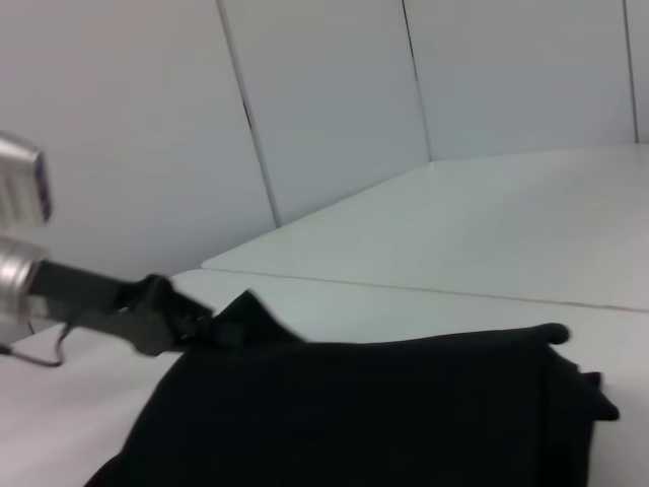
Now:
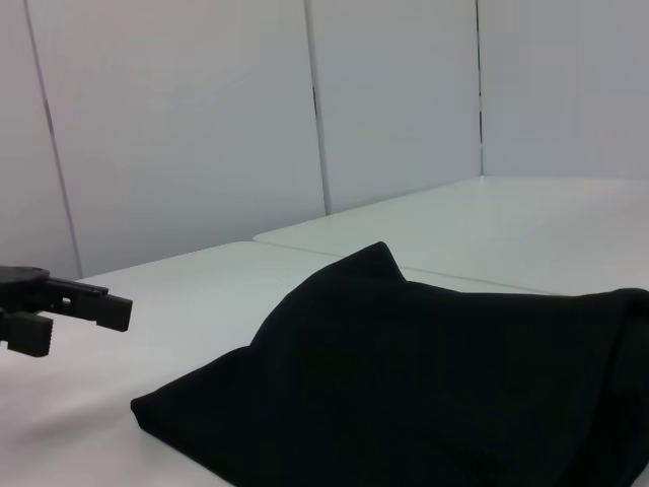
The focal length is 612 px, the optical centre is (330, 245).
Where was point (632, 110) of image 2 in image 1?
[566, 79]
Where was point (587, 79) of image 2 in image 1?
[518, 53]
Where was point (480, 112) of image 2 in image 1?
[419, 98]
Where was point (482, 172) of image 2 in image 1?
[430, 158]
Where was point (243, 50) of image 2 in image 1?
[163, 72]
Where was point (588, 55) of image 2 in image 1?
[516, 29]
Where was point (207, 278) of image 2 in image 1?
hidden
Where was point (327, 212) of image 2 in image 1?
[276, 224]
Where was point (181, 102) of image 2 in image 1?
[104, 136]
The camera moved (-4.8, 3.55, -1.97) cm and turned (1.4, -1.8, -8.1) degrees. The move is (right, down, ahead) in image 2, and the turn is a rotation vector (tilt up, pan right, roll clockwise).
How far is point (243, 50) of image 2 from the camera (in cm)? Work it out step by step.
Same point in image 1: (163, 72)
Lens distortion: small
Without the rotation = (163, 72) rotated by (-1.4, 1.8, 8.1) degrees = (209, 69)
Shift in x = 209 - 243 = -34 px
Pixels from centre = 209 - 330 = -121 px
Depth = (focal length * move right - pixels from centre * move ahead) / shift = (612 * (-4.8) - (-121) * (-1.97)) / (-34) = (-2937.6 - 238.37) / (-34) = -3175.97 / (-34) = 93.4 cm
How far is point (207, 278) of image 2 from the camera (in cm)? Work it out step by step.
Same point in image 1: hidden, so can't triangulate
Estimated depth: about 71.3 cm
